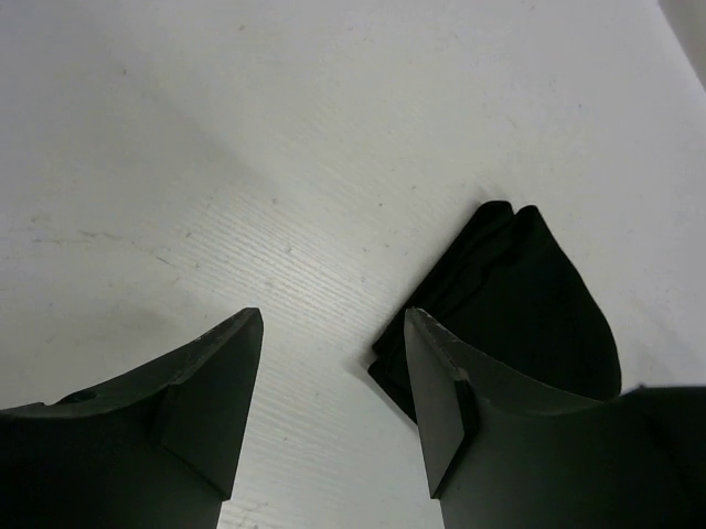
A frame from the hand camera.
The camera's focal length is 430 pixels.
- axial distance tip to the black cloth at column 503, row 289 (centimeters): 8.4
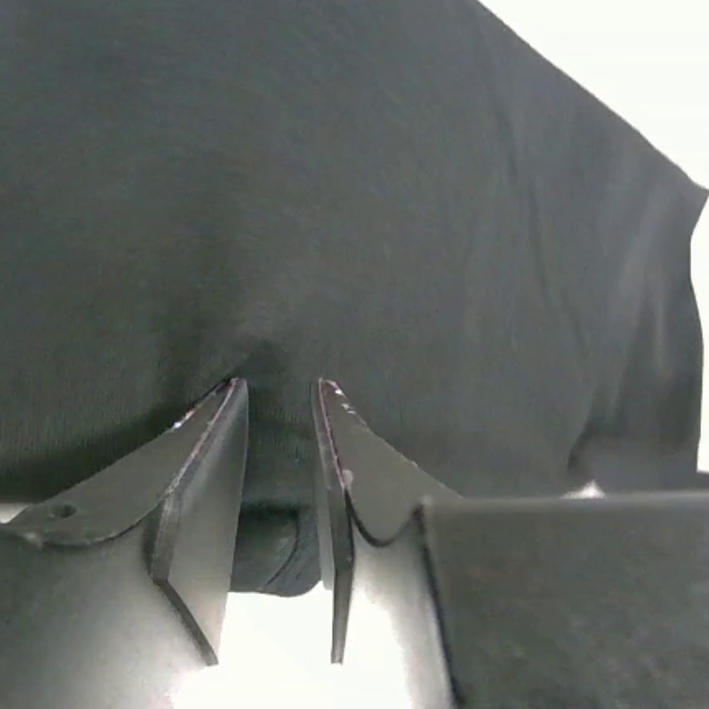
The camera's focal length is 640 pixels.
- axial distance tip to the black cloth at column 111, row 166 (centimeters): 2.4
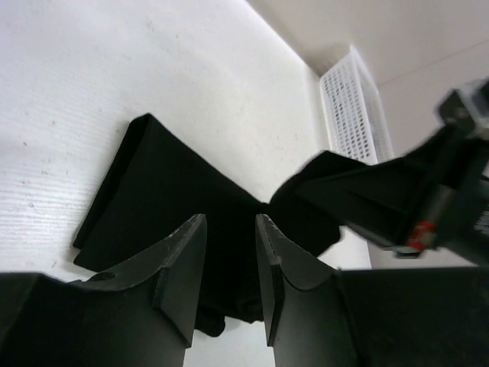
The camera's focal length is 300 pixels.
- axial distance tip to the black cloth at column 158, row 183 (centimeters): 9.7
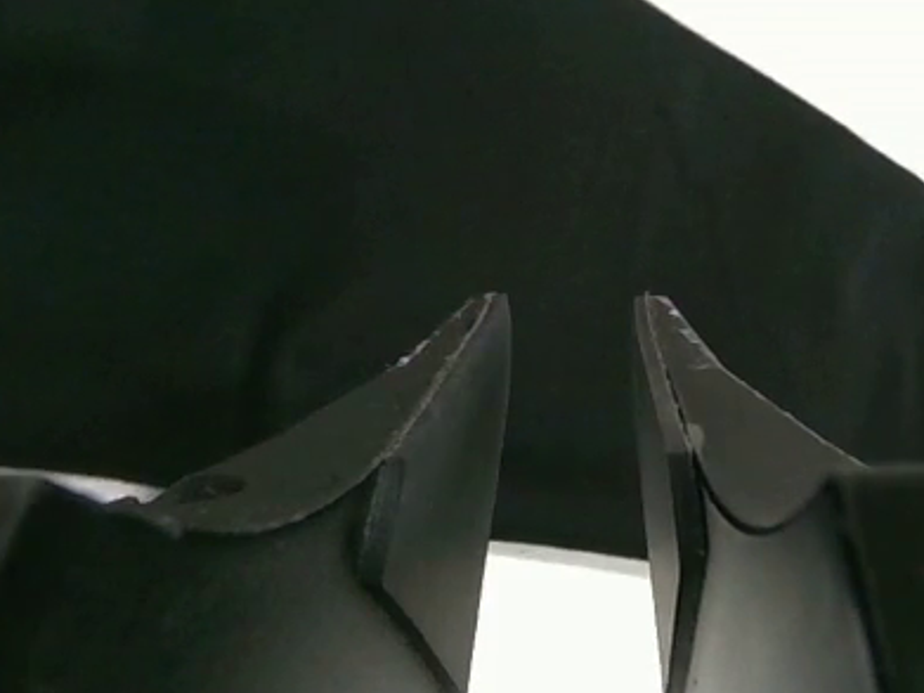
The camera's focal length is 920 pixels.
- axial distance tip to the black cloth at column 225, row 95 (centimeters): 6.1
